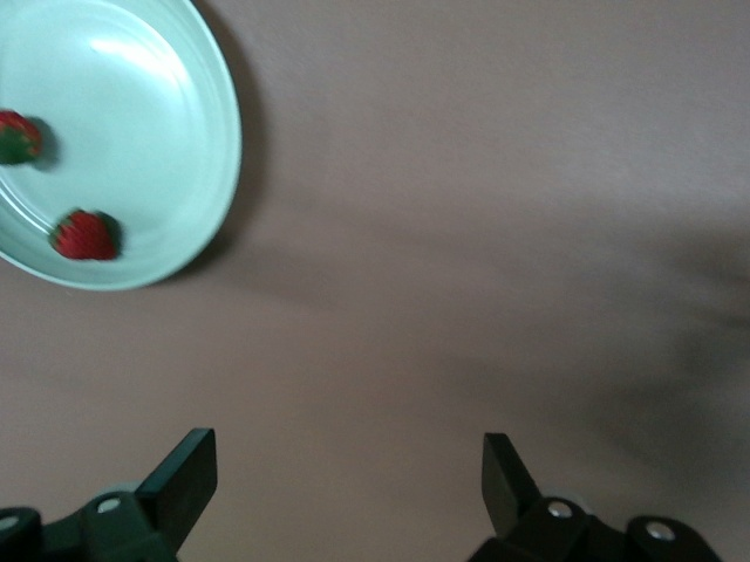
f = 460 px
(1) Which side border of the image, right or left, has less space between it and the small red strawberry @ 84,234?
Solution: left
(2) If this image were displayed normally, would the plate @ 123,81 show up on the left or right half?
Solution: left
